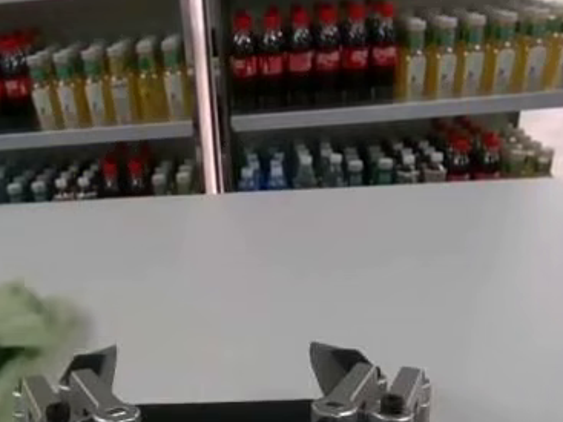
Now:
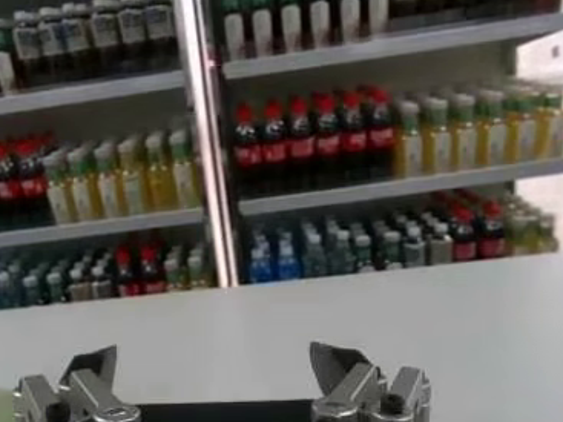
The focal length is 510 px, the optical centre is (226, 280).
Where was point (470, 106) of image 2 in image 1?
[480, 27]
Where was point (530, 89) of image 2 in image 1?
[547, 12]
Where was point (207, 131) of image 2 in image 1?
[203, 39]
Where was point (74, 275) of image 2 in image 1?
[59, 185]
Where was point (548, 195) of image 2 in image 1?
[551, 126]
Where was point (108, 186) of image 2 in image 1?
[95, 92]
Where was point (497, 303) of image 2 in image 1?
[471, 223]
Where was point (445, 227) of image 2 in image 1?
[441, 157]
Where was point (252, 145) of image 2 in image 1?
[248, 56]
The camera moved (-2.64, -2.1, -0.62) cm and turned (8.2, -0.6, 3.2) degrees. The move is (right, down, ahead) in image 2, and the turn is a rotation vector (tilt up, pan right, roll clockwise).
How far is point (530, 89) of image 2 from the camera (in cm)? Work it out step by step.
In image 1: (547, 12)
Lens distortion: small
Corrected for the turn = (547, 12) rotated by (-8.2, 0.6, -3.2) degrees = (521, 82)
Disparity in x = 521 - 530 = -9 px, too small to triangulate
Depth by eye ≈ 132.3 cm
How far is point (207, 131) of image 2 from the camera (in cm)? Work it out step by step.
In image 1: (203, 39)
Lens distortion: small
Corrected for the turn = (203, 39) rotated by (-8.2, 0.6, -3.2) degrees = (199, 125)
Disparity in x = 199 - 207 = -8 px, too small to triangulate
Depth by eye ≈ 123.9 cm
